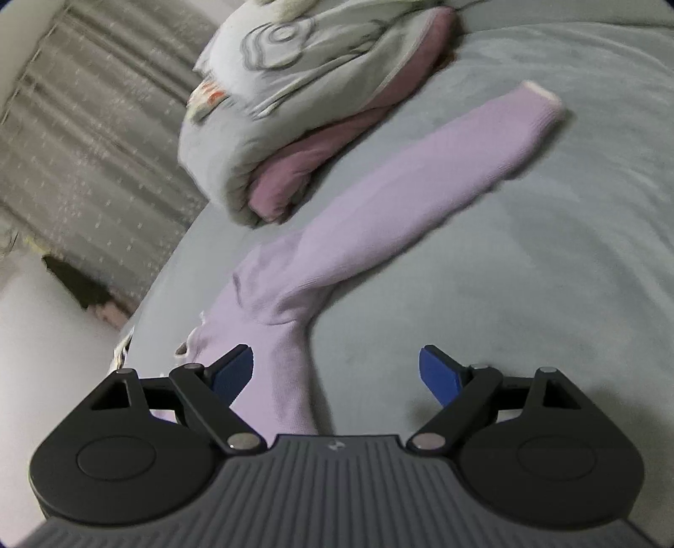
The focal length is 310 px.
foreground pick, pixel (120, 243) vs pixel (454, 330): pixel (454, 330)
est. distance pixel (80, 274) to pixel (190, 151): 2.44 m
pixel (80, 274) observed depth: 2.05 m
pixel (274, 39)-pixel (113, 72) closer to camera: pixel (274, 39)
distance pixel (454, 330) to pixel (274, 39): 0.49 m
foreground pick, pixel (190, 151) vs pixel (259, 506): pixel (259, 506)
